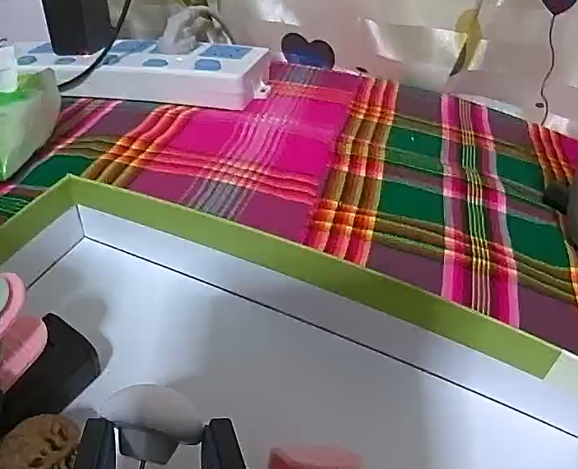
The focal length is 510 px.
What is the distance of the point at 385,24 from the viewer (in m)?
0.39

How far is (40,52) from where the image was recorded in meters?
0.39

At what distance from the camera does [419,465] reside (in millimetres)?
149

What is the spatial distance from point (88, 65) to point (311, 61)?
0.613 feet

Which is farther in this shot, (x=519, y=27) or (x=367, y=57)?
(x=367, y=57)

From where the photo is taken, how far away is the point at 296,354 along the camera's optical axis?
0.18 m

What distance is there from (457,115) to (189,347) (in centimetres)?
29.7

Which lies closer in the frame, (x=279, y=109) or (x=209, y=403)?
(x=209, y=403)

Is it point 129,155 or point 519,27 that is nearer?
point 129,155

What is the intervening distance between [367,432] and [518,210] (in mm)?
183

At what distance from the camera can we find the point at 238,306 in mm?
195

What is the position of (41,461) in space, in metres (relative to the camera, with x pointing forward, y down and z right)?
(0.113, 0.060, -0.064)

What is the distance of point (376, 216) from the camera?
259 mm

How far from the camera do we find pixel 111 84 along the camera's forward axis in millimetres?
354

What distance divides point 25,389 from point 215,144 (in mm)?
203

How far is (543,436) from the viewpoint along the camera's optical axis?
0.522 feet

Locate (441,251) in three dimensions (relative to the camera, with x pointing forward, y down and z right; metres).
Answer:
(0.240, 0.006, 0.075)

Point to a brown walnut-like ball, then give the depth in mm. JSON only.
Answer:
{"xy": [37, 456], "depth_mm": 113}
